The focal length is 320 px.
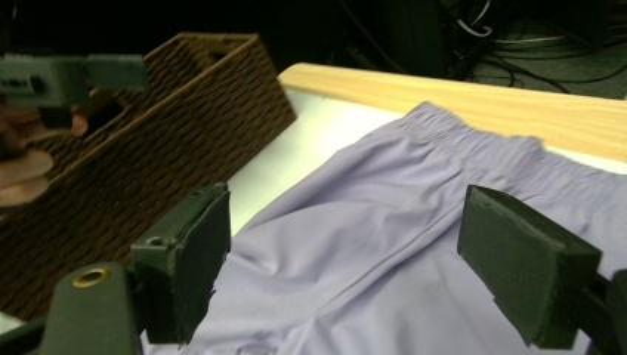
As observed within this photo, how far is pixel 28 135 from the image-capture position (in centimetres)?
23.4

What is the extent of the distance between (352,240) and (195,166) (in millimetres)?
208

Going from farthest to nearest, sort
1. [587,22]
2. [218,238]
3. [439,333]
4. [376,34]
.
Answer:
[376,34], [587,22], [439,333], [218,238]

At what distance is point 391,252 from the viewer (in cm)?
25.4

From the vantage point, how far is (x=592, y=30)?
1088 millimetres

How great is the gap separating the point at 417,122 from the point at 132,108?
18.28 inches

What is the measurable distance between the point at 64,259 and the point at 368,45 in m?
1.401

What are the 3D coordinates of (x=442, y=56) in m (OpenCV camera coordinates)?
(0.523, -0.487, 1.292)

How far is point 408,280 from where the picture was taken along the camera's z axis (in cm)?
23.3

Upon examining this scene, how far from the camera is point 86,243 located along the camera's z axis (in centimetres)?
32.9

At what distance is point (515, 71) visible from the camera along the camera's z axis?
1368mm

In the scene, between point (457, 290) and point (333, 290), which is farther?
point (333, 290)

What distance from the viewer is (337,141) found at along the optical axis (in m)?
0.380

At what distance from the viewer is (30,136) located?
235 mm

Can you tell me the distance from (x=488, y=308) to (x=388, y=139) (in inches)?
6.88

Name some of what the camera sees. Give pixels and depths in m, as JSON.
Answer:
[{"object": "cloth", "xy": [385, 215], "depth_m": 0.280}]

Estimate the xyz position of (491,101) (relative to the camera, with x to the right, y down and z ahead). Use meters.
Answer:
(0.199, -0.085, 0.357)
